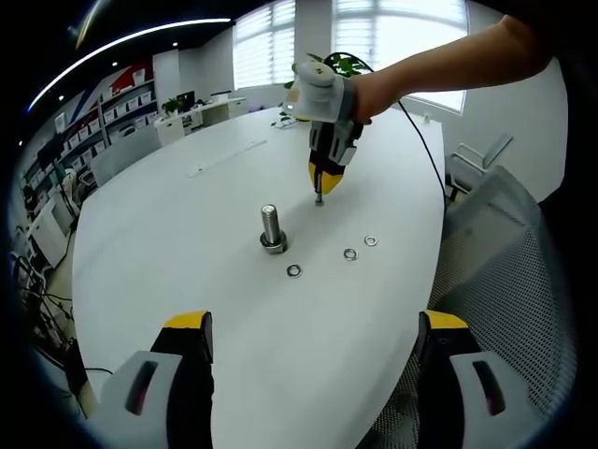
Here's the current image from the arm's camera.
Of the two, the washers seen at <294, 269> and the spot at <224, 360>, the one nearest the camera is the spot at <224, 360>.
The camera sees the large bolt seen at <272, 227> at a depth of 244 mm.
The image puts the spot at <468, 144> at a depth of 1787 mm.
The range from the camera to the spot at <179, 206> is 356 mm.
